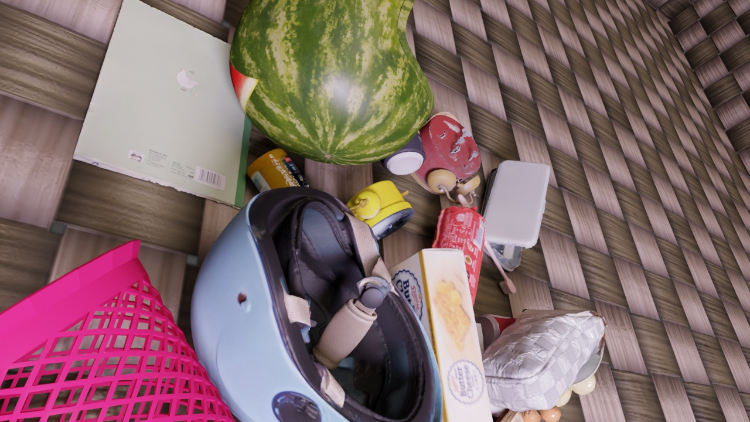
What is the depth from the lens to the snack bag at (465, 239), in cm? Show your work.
Opposite edges: (452, 206), (473, 303)
Actual size across the line of sight ≈ 14.0 cm
Size in the image = √((473 - 452)² + (303 - 206)²) = 99 px
Focal length ≈ 540 px
Distance = focal length × actual size / size in the image = 540 × 14.0 / 99 = 76.4 cm
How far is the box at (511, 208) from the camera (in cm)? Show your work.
Opposite edges: (527, 161), (507, 271)
Actual size across the line of sight ≈ 18.7 cm
Size in the image = √((527 - 507)² + (271 - 161)²) = 112 px
Distance = focal length × actual size / size in the image = 540 × 18.7 / 112 = 90.2 cm
